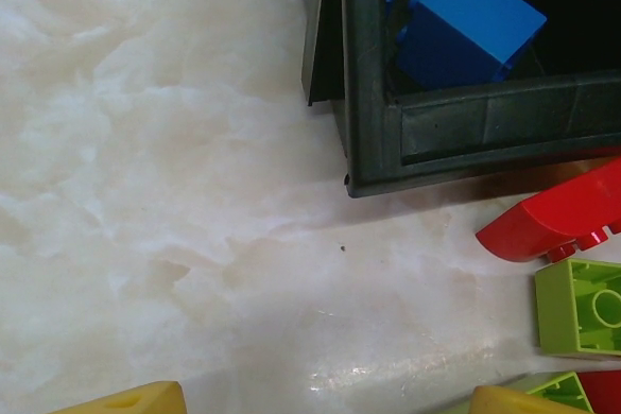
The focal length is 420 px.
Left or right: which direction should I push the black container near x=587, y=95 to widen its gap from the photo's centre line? Right.
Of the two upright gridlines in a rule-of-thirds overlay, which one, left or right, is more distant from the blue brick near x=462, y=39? Left.
